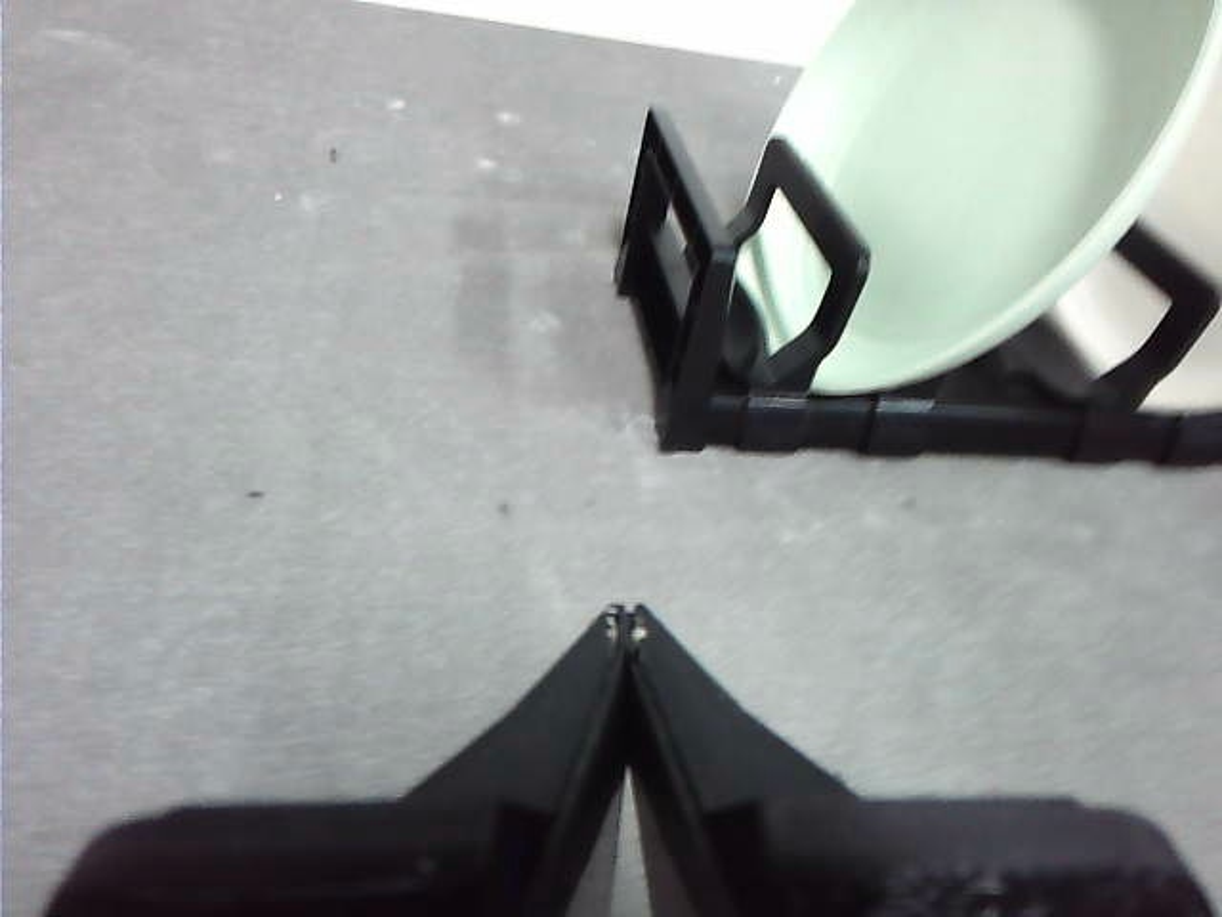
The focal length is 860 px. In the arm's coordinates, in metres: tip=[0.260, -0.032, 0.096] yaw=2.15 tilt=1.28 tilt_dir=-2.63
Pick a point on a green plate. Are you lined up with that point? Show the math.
Green plate: at (972, 180)
Spot straight below the gripper: (544, 906)
Gap right in the picture: about 0.126 m
Gap up in the picture: about 0.221 m
Picture right, in the arm's axes = (cos(yaw), sin(yaw)) = (cos(2.15), sin(2.15)) = (-0.547, 0.837)
Picture up, in the arm's axes = (-sin(yaw), cos(yaw)) = (-0.837, -0.547)
Move = gap right * picture right + gap up * picture up = 0.126 * (-0.547, 0.837) + 0.221 * (-0.837, -0.547) = (-0.254, -0.015) m
Goal = tip + move = (0.260, -0.032) + (-0.254, -0.015) = (0.006, -0.047) m
Distance to move = sqrt((-0.254)^2 + (-0.015)^2) = 0.254 m
Lined up (within 0.02 m)? 0.254 >= 0.02, so no
